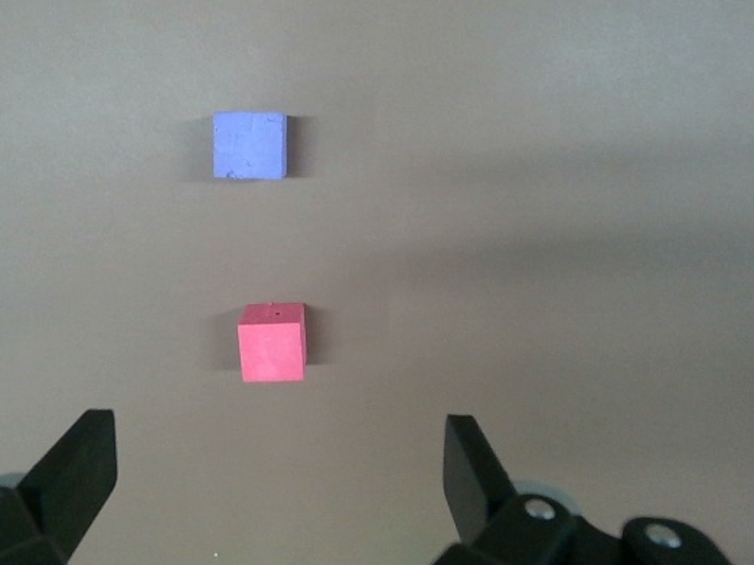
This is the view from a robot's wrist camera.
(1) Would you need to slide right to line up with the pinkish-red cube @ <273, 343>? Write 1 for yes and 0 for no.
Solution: 0
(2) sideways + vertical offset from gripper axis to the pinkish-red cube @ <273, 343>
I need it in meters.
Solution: 0.031 meters left, 0.073 meters down.
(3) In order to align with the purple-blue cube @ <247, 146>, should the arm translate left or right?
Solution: Left.
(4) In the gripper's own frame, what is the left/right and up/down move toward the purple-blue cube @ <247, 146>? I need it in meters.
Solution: 0.051 meters left, 0.112 meters up.
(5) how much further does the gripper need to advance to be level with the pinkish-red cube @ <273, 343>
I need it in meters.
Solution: 0.364 meters.
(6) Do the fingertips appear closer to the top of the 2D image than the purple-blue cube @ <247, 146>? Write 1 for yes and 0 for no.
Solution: 0.
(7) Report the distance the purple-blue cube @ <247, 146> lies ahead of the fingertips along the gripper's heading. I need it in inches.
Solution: 13.6 inches.
